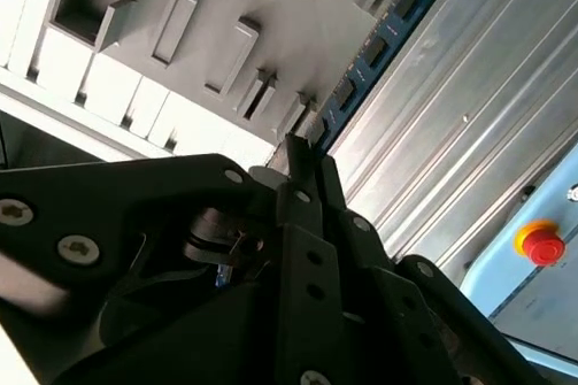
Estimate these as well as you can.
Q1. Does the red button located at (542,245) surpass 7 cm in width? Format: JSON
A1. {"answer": false}

